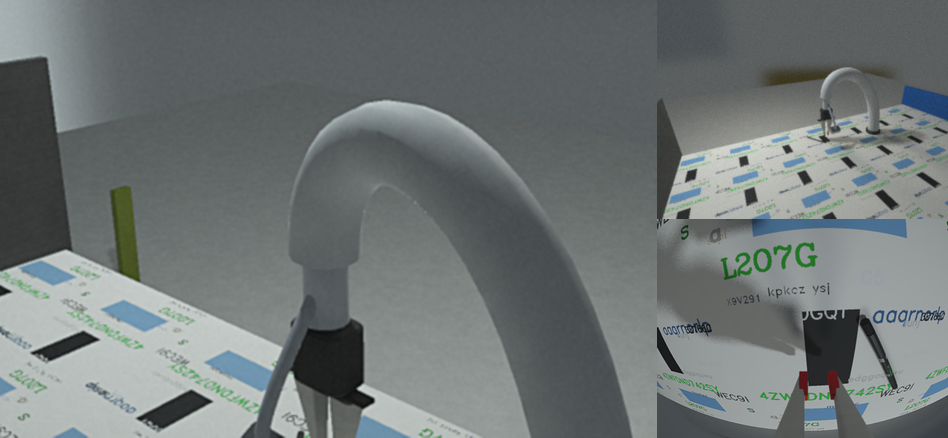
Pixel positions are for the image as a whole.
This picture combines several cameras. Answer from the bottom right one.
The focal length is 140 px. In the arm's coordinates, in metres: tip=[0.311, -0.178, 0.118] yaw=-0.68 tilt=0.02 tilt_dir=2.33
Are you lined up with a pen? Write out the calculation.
Pen: at (879, 350)
Going straight down, the gripper lands at: (816, 357)
Gap right in the picture ≈ 0.054 m
Gap up in the picture ≈ 0.013 m
Picture right, in the arm's axes = (cos(yaw), sin(yaw)) = (cos(-0.68), sin(-0.68)) = (0.778, -0.629)
Picture up, in the arm's axes = (-sin(yaw), cos(yaw)) = (0.629, 0.778)
Move = gap right × picture right + gap up × picture up = 0.054 × (0.778, -0.629) + 0.013 × (0.629, 0.778) = (0.050, -0.024) m
Goal = tip + move = (0.311, -0.178) + (0.050, -0.024) = (0.361, -0.202) m
Length of the move = √(0.050² + (-0.024)²) = 0.055 m
Lined up (within 0.02 m)? 0.055 ≥ 0.02, so no
